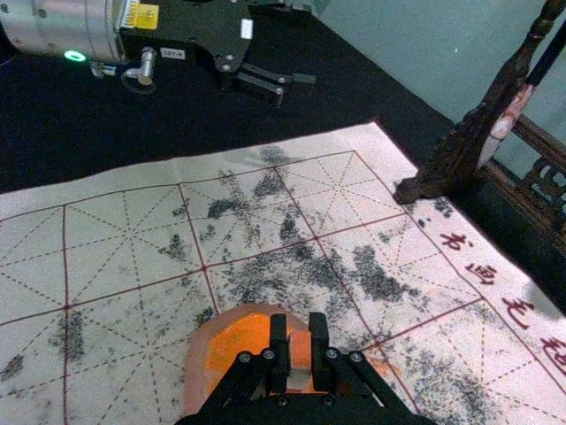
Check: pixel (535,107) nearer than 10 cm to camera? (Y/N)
N
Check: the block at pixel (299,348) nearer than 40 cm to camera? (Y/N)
Y
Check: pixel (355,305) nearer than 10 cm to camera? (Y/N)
N
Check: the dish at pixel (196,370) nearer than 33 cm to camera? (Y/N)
Y
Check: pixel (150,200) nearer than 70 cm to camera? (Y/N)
Y
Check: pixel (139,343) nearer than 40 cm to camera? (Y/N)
Y
